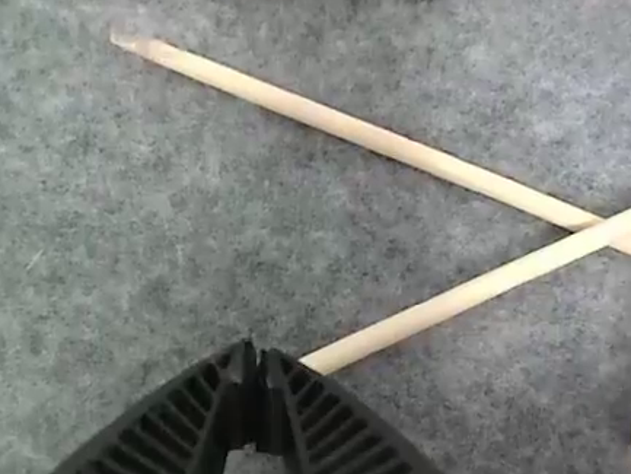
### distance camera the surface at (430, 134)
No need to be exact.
It's roughly 17 centimetres from the lens.

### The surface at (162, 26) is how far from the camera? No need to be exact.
Roughly 17 centimetres.

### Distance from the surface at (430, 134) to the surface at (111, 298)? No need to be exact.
My estimate is 9 centimetres.

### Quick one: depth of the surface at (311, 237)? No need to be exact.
It's 16 centimetres away.

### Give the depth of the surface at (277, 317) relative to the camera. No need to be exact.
Maybe 16 centimetres.

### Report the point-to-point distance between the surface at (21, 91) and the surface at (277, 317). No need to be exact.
It comes to 8 centimetres.

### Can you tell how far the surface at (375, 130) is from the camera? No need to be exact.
The depth is 17 centimetres.

